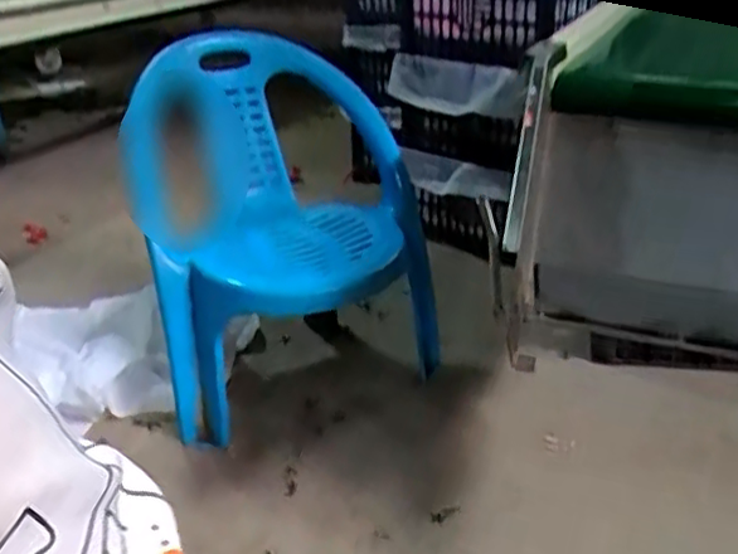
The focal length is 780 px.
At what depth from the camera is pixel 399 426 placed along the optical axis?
3.991 ft

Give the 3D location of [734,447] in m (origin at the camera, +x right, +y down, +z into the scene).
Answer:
(0.519, 0.242, 1.103)

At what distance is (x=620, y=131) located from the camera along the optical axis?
3.362 ft

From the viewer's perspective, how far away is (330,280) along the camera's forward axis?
1.223 m

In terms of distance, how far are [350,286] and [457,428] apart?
11.10 inches

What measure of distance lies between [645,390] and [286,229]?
2.120ft

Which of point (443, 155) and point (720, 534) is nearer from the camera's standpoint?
point (720, 534)

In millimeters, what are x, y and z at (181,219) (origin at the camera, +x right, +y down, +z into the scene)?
(-347, -106, 1442)

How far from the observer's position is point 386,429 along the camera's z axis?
1.211 metres

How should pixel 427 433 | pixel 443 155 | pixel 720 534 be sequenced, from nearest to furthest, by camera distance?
1. pixel 720 534
2. pixel 427 433
3. pixel 443 155

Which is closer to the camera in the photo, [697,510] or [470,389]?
[697,510]

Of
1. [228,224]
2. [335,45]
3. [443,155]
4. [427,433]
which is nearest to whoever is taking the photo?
[427,433]

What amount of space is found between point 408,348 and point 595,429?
399 mm

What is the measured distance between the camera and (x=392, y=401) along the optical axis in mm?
1300

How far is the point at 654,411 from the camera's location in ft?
4.017

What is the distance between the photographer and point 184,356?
3.846 feet

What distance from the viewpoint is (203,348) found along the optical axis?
3.826 feet

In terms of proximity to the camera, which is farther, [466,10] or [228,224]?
[466,10]

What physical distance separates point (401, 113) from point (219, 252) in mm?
752

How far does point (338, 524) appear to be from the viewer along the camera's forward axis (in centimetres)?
104.5

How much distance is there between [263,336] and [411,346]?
295 millimetres

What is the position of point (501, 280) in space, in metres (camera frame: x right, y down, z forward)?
(0.136, 0.003, 0.796)

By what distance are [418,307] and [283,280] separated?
0.945 ft
